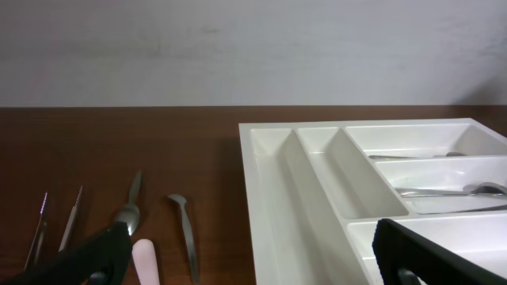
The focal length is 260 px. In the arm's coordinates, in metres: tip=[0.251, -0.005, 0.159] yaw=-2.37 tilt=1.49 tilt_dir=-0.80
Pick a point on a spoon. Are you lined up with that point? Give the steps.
Spoon: at (175, 197)
Spot straight below the gripper: below the picture
Error right in the picture ≈ -0.100 m
Error up in the picture ≈ 0.195 m
Picture right, in the arm's axes = (cos(yaw), sin(yaw)) = (cos(-2.37), sin(-2.37)) = (-0.717, -0.697)
Picture up, in the arm's axes = (-sin(yaw), cos(yaw)) = (0.697, -0.717)
Move = error right × picture right + error up × picture up = -0.100 × (-0.717, -0.697) + 0.195 × (0.697, -0.717) = (0.208, -0.070) m
Target = tip + move = (0.251, -0.005) + (0.208, -0.070) = (0.459, -0.075) m
Distance to move = √(0.208² + (-0.070)²) = 0.219 m
Lined up (within 0.02 m)? 0.219 ≥ 0.02, so no
